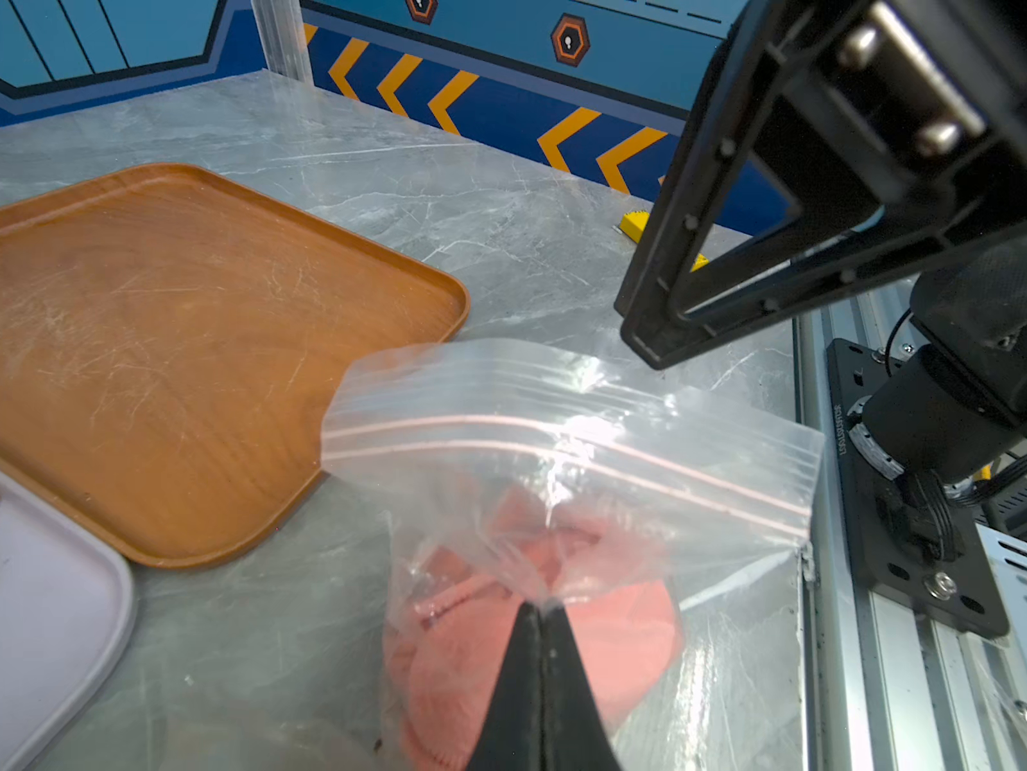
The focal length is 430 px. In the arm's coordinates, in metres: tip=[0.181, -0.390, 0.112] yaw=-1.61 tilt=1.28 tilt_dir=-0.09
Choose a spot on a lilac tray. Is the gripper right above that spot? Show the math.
Lilac tray: at (37, 590)
Going straight down, the gripper lands at: (502, 719)
Error right in the image: about -0.178 m
Error up in the image: about 0.032 m
Image right, in the arm's axes = (cos(yaw), sin(yaw)) = (cos(-1.61), sin(-1.61)) = (-0.039, -0.999)
Image up, in the arm's axes = (-sin(yaw), cos(yaw)) = (0.999, -0.039)
Move = error right * image right + error up * image up = -0.178 * (-0.039, -0.999) + 0.032 * (0.999, -0.039) = (0.039, 0.177) m
Target = tip + move = (0.181, -0.390) + (0.039, 0.177) = (0.220, -0.213) m
Distance to move = sqrt(0.039^2 + 0.177^2) = 0.181 m
Lined up (within 0.02 m)? 0.181 >= 0.02, so no
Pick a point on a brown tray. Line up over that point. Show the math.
Brown tray: at (161, 314)
Going straight down, the gripper lands at: (502, 719)
Error right in the image: about -0.220 m
Error up in the image: about 0.182 m
Image right, in the arm's axes = (cos(yaw), sin(yaw)) = (cos(-1.61), sin(-1.61)) = (-0.039, -0.999)
Image up, in the arm's axes = (-sin(yaw), cos(yaw)) = (0.999, -0.039)
Move = error right * image right + error up * image up = -0.220 * (-0.039, -0.999) + 0.182 * (0.999, -0.039) = (0.190, 0.213) m
Target = tip + move = (0.181, -0.390) + (0.190, 0.213) = (0.371, -0.177) m
Distance to move = sqrt(0.190^2 + 0.213^2) = 0.285 m
Lined up already (within 0.02 m)? 0.285 >= 0.02, so no
